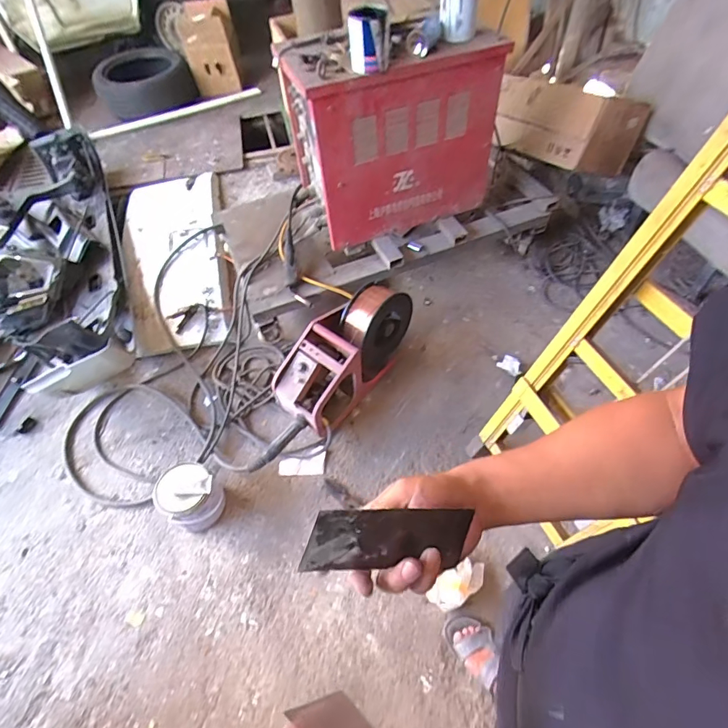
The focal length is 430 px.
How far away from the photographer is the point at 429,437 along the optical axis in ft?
4.845

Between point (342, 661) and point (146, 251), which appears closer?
point (342, 661)

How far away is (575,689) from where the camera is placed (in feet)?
0.870

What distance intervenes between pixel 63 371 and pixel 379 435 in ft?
3.412

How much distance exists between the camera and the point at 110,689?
3.700ft

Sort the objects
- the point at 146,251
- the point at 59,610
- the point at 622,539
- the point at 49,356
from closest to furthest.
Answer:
1. the point at 622,539
2. the point at 59,610
3. the point at 49,356
4. the point at 146,251

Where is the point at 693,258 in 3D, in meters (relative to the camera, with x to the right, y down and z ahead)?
(1.443, -0.461, 1.896)

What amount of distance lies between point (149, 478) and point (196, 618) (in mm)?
485

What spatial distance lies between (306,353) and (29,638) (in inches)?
43.26

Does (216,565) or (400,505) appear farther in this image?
(216,565)

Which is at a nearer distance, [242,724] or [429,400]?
[242,724]

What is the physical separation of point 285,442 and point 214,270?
1007mm

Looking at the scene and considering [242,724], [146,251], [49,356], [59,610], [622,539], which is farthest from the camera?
[146,251]

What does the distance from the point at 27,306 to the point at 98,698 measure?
150.6 cm

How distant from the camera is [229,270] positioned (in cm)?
193.9

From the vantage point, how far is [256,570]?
1264 millimetres

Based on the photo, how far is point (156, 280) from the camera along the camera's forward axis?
6.404 feet

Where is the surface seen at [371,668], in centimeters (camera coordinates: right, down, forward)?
(1.8, 77.5, 110.1)

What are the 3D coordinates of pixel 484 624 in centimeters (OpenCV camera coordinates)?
(32.0, 68.9, 114.6)

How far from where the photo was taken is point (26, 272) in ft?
6.106

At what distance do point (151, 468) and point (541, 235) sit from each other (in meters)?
1.823

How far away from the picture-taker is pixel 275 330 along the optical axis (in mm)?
1722

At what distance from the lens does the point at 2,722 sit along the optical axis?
1.096 meters
